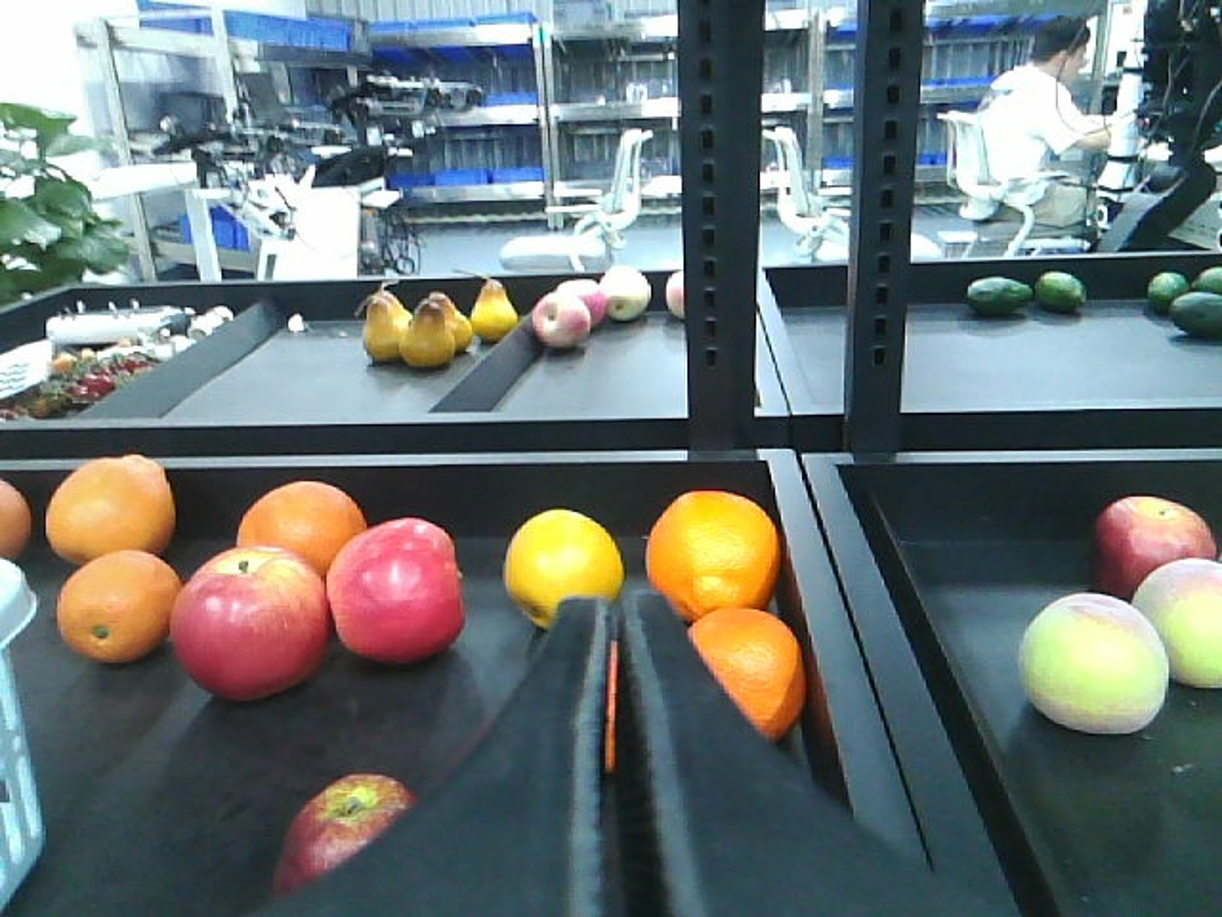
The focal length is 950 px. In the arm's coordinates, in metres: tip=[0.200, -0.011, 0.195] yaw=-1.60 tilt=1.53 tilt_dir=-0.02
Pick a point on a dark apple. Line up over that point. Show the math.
Dark apple: pixel (338, 826)
Going straight down, the gripper lands: below the picture
Gap right in the picture ≈ -0.111 m
Gap up in the picture ≈ 0.197 m
Picture right, in the arm's axes = (cos(yaw), sin(yaw)) = (cos(-1.60), sin(-1.60)) = (-0.029, -1.000)
Picture up, in the arm's axes = (-sin(yaw), cos(yaw)) = (1.000, -0.029)
Move = gap right * picture right + gap up * picture up = -0.111 * (-0.029, -1.000) + 0.197 * (1.000, -0.029) = (0.200, 0.105) m
New position = tip + move = (0.200, -0.011) + (0.200, 0.105) = (0.400, 0.094) m
Length of the move = sqrt(0.200^2 + 0.105^2) = 0.226 m
Lined up before the move (within 0.02 m)? 0.226 >= 0.02, so no
